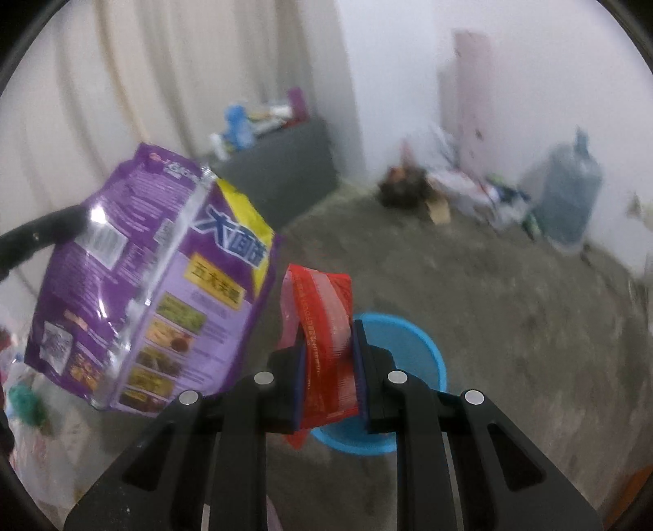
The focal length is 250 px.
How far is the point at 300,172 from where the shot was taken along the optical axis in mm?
961

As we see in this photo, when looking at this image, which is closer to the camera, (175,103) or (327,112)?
(175,103)

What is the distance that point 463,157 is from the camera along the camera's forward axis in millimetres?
994

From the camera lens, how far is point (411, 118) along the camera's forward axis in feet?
3.211

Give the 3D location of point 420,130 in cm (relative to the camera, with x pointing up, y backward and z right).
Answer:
(66.2, -101.0, 41.4)

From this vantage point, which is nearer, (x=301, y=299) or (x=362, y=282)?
(x=301, y=299)

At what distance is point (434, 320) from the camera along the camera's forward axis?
61.0 centimetres

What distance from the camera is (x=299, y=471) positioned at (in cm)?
40.8

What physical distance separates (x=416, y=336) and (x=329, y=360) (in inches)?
13.33

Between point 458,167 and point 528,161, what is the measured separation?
354 mm

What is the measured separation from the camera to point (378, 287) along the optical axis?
730 millimetres

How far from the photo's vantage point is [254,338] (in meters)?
0.679

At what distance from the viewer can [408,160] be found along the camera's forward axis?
3.561ft

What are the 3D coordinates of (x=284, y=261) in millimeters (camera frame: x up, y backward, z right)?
(34, -893, -176)

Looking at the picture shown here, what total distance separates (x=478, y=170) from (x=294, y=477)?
4.211 ft

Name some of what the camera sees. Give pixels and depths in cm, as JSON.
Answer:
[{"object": "blue bucket", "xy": [412, 347], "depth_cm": 41.8}, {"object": "red wrapper", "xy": [326, 327], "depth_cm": 10.6}]

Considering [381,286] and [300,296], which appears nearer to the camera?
[300,296]

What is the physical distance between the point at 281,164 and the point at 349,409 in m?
0.927
